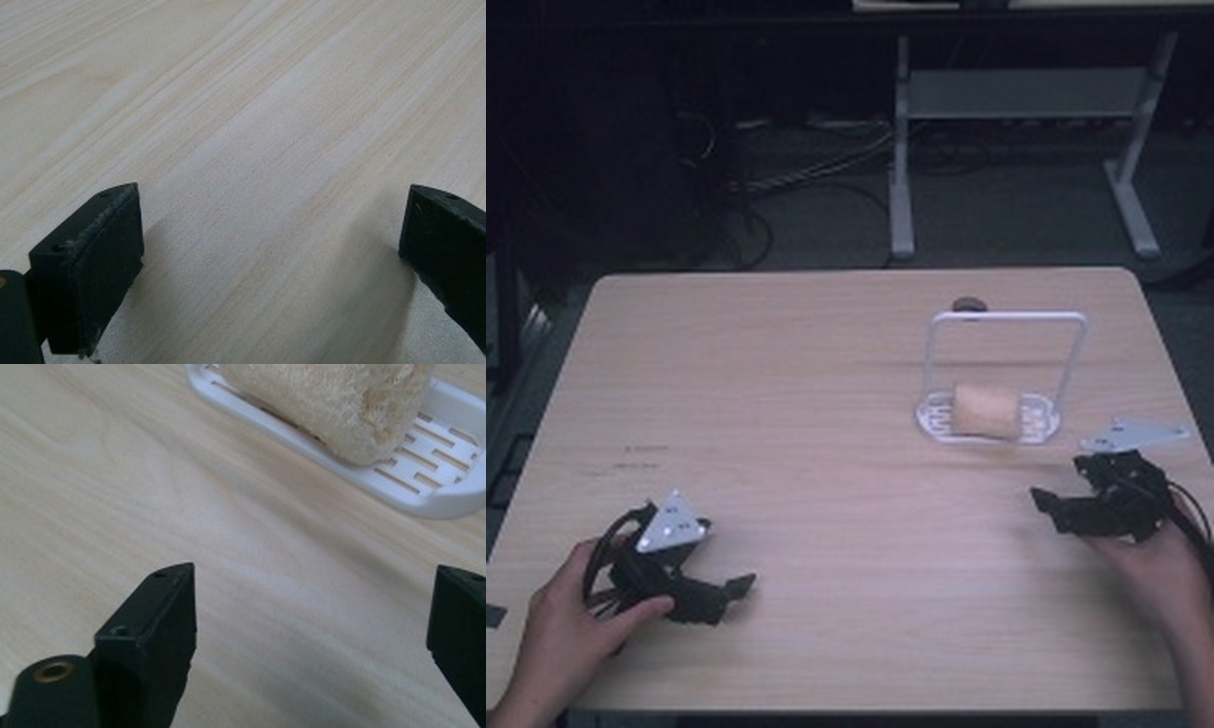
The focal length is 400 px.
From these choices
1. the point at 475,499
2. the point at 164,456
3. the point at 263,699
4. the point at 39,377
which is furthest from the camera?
the point at 39,377

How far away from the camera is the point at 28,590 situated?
0.155m

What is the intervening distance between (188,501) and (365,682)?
100 mm

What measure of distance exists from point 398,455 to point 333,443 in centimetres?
4.1

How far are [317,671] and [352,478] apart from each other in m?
0.084

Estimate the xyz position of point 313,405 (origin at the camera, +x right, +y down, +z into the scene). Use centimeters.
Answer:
(2.6, -5.1, 14.5)

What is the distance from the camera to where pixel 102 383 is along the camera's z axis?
21.3 centimetres

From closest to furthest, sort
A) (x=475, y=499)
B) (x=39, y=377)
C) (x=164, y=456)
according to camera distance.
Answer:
(x=475, y=499), (x=164, y=456), (x=39, y=377)

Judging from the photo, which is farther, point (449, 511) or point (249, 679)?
point (449, 511)

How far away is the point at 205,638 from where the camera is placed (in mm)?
141

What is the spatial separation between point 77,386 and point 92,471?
0.193 ft

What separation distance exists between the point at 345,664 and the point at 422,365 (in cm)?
12.0

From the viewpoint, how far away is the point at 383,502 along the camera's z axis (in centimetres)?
16.6

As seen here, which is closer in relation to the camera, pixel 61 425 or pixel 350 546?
pixel 350 546

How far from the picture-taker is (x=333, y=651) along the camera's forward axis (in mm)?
135

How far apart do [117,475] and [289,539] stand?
0.270ft

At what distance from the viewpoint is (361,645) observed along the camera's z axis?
0.445ft

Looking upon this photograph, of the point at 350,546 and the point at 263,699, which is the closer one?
the point at 263,699

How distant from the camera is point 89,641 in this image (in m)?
0.143

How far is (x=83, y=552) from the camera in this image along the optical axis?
162 mm

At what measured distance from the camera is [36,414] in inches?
8.02

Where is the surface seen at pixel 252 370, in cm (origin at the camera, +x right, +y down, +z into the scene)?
(0.4, -6.8, 15.8)

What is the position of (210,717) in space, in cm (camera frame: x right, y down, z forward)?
(-1.0, 5.5, 12.7)
